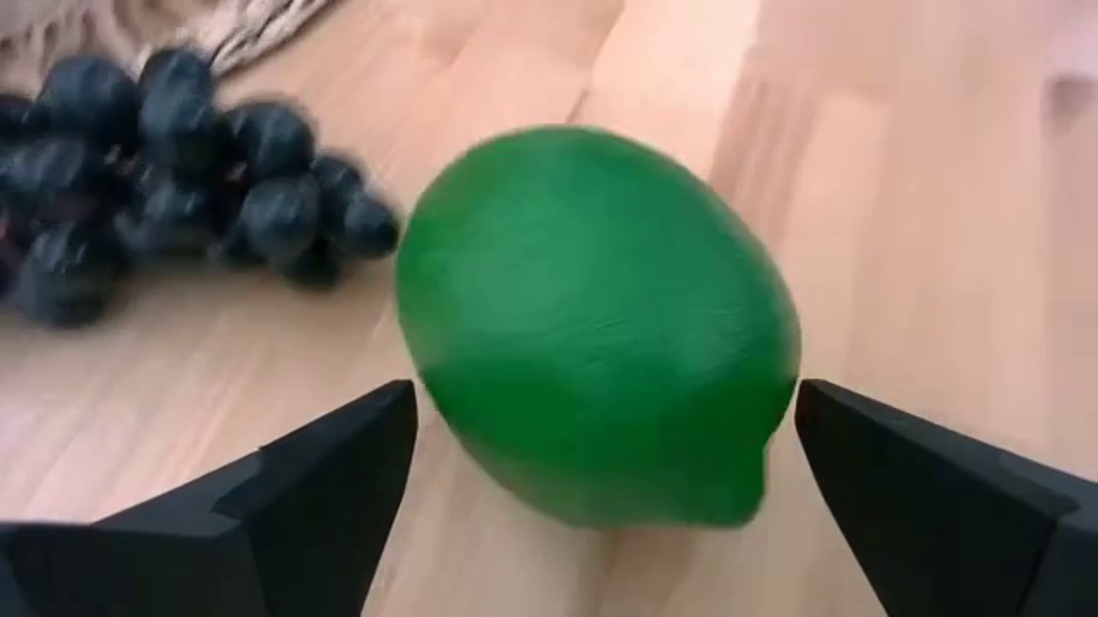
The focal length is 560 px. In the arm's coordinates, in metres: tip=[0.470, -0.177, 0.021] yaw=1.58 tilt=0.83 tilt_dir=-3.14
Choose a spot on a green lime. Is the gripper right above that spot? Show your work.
Green lime: at (597, 323)
Spot straight below the gripper: (604, 411)
Gap right in the picture ≈ -0.003 m
Gap up in the picture ≈ 0.002 m
Picture right, in the arm's axes = (cos(yaw), sin(yaw)) = (cos(1.58), sin(1.58)) = (-0.009, 1.000)
Picture up, in the arm's axes = (-sin(yaw), cos(yaw)) = (-1.000, -0.009)
Move = gap right × picture right + gap up × picture up = -0.003 × (-0.009, 1.000) + 0.002 × (-1.000, -0.009) = (-0.002, -0.003) m
Goal = tip + move = (0.470, -0.177) + (-0.002, -0.003) = (0.468, -0.180) m
Distance to move = √((-0.002)² + (-0.003)²) = 0.004 m
Lined up (within 0.02 m)? 0.004 < 0.02, so yes
